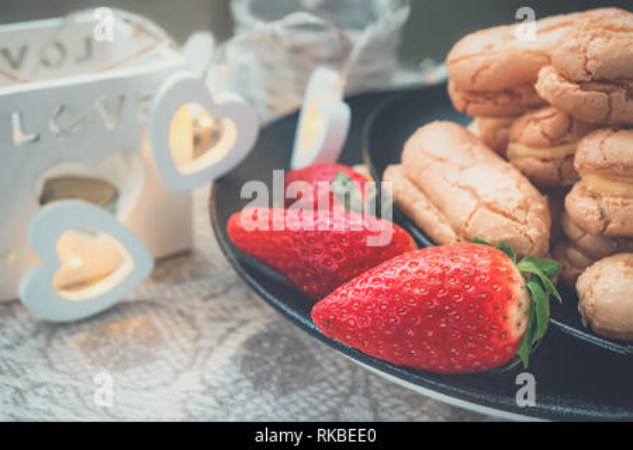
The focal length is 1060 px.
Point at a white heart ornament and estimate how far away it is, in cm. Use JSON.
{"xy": [52, 263], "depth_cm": 28.7}
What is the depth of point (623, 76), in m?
0.25
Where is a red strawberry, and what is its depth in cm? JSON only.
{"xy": [445, 308], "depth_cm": 24.3}
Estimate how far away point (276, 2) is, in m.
0.41
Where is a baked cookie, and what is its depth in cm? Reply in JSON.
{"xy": [511, 52], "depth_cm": 28.3}
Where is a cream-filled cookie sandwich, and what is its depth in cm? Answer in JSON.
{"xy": [467, 191], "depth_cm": 28.1}
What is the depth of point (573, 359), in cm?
25.3
